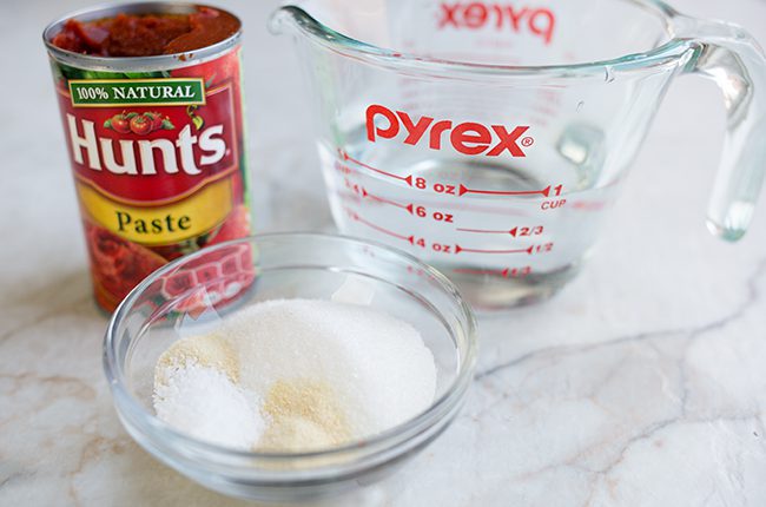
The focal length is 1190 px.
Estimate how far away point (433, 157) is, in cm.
33.8
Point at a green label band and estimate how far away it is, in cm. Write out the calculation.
Position in the image: (137, 92)
Edges: (70, 92), (204, 92)
Span in the image = 204 − 70 = 134 px
Physical span ≈ 3.5 cm
Depth = focal length × physical span / span in the image = 1190 × 3.5 / 134 = 31.1 cm
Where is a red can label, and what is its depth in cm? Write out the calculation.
Position in the image: (154, 165)
Edges: (112, 309), (166, 71)
Span in the image = √((166 − 112)² + (309 − 71)²) = 244 px
Physical span ≈ 6.7 cm
Depth = focal length × physical span / span in the image = 1190 × 6.7 / 244 = 32.7 cm
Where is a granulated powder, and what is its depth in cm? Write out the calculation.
Position in the image: (298, 375)
Edges: (154, 387), (435, 368)
Span in the image = √((435 − 154)² + (387 − 368)²) = 282 px
Physical span ≈ 7.0 cm
Depth = focal length × physical span / span in the image = 1190 × 7.0 / 282 = 29.5 cm
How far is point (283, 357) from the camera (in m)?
0.298
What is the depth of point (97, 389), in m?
0.325
